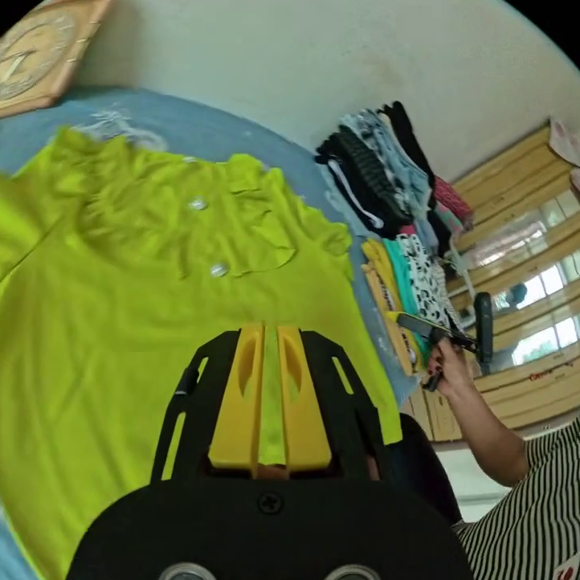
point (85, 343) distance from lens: 16.4 cm
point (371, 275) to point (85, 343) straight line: 63.1 cm
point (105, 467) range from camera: 11.7 cm
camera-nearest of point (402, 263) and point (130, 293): point (130, 293)
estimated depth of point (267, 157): 60.7 cm
